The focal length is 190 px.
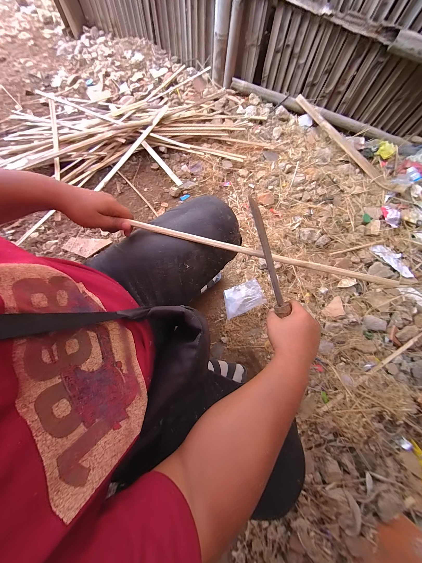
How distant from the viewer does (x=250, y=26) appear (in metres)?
0.893

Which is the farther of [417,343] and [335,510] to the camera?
[417,343]

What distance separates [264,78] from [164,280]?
4.249ft

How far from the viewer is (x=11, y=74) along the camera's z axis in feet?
3.661

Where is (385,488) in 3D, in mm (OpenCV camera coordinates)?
(518, 614, 579)

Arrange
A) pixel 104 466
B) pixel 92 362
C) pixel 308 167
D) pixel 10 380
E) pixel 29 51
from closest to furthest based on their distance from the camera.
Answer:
1. pixel 10 380
2. pixel 104 466
3. pixel 92 362
4. pixel 308 167
5. pixel 29 51

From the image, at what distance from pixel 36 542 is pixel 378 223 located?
4.022 feet

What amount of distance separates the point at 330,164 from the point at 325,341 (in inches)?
35.18

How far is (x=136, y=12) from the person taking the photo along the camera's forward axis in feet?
3.540

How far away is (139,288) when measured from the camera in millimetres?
395

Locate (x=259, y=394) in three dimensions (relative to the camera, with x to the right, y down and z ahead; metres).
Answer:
(0.070, 0.161, 0.279)

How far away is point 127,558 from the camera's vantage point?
0.161m

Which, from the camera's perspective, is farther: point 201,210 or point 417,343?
point 417,343

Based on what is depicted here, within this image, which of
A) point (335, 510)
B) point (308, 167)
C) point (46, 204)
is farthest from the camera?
point (308, 167)

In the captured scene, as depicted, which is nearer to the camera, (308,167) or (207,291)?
(207,291)

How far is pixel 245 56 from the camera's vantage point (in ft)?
3.205

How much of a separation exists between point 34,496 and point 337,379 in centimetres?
79.7

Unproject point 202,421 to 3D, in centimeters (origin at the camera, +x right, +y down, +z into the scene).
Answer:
(-1.2, 20.4, 28.5)

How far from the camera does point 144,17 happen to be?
1.084 meters

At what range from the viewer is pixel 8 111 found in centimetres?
104.2

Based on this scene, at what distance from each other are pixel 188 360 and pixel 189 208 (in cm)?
30.0

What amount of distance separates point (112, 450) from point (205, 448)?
11.3 centimetres

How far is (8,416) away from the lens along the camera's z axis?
0.150m
